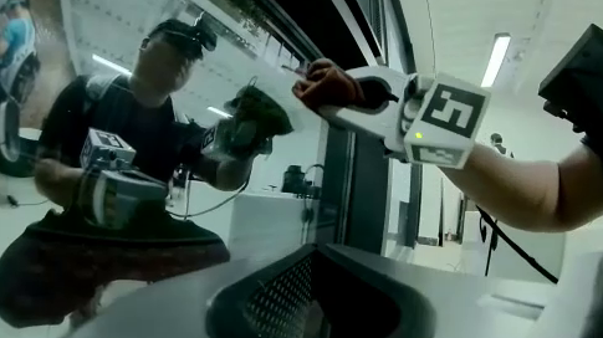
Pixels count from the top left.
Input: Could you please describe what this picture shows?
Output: A person wearing a head-mounted device holds a white gripper with black-and-white square markers, gripping a reddish-brown cloth against a glass surface that shows the person's reflection.
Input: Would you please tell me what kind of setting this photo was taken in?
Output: An indoor room with bright ceiling lights
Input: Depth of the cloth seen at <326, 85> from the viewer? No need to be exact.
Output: 0.22 m
